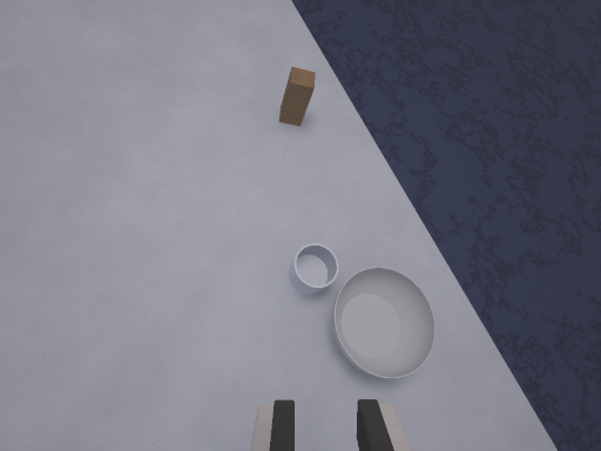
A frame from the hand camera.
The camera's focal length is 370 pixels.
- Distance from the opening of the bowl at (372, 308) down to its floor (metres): 0.04
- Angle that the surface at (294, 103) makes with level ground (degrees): 90
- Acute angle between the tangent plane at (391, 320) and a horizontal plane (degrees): 1
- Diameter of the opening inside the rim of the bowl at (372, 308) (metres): 0.10
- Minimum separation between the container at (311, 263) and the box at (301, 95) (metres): 0.17
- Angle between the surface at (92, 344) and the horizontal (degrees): 0
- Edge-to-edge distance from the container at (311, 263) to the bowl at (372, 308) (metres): 0.01
